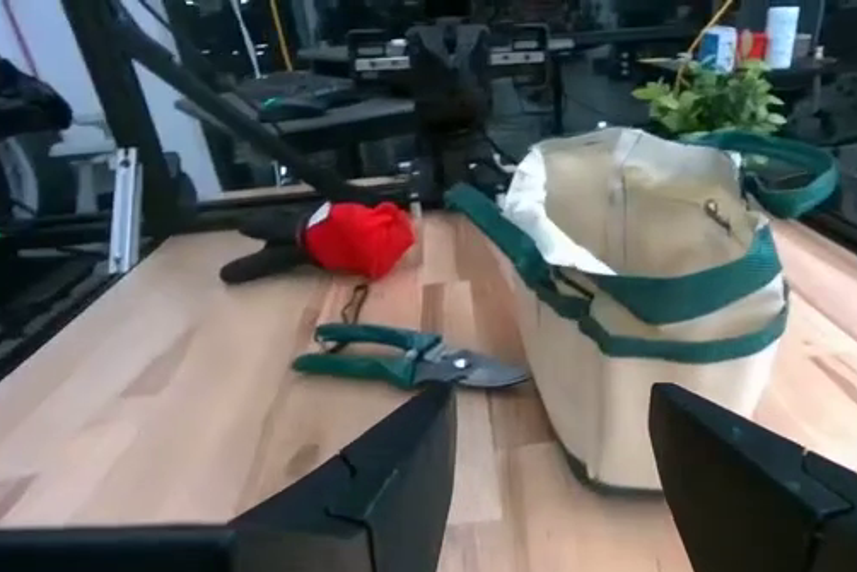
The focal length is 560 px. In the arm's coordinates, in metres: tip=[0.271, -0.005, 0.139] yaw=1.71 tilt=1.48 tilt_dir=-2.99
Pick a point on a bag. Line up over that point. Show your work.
Bag: pixel (692, 403)
Going straight down, the gripper lands: below the image
Gap right in the image ≈ 0.020 m
Gap up in the image ≈ -0.013 m (as if seen from straight overhead; perspective puts the point's pixel above the landing spot)
Image right, in the arm's axes = (cos(yaw), sin(yaw)) = (cos(1.71), sin(1.71)) = (-0.139, 0.990)
Image up, in the arm's axes = (-sin(yaw), cos(yaw)) = (-0.990, -0.139)
Move = gap right * image right + gap up * image up = 0.020 * (-0.139, 0.990) + (-0.013) * (-0.990, -0.139) = (0.010, 0.022) m
New position = tip + move = (0.271, -0.005) + (0.010, 0.022) = (0.281, 0.017) m
Distance to move = sqrt(0.010^2 + 0.022^2) = 0.024 m
Lined up before the move (within 0.02 m)? 0.024 >= 0.02, so no
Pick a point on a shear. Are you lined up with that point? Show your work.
Shear: pixel (381, 367)
Going straight down, the gripper lands: below the image
Gap right in the image ≈ -0.112 m
Gap up in the image ≈ 0.234 m
Image right, in the arm's axes = (cos(yaw), sin(yaw)) = (cos(1.71), sin(1.71)) = (-0.139, 0.990)
Image up, in the arm's axes = (-sin(yaw), cos(yaw)) = (-0.990, -0.139)
Move = gap right * image right + gap up * image up = -0.112 * (-0.139, 0.990) + 0.234 * (-0.990, -0.139) = (-0.216, -0.143) m
New position = tip + move = (0.271, -0.005) + (-0.216, -0.143) = (0.055, -0.148) m
Distance to move = sqrt((-0.216)^2 + (-0.143)^2) = 0.259 m
Lined up (within 0.02 m)? 0.259 >= 0.02, so no
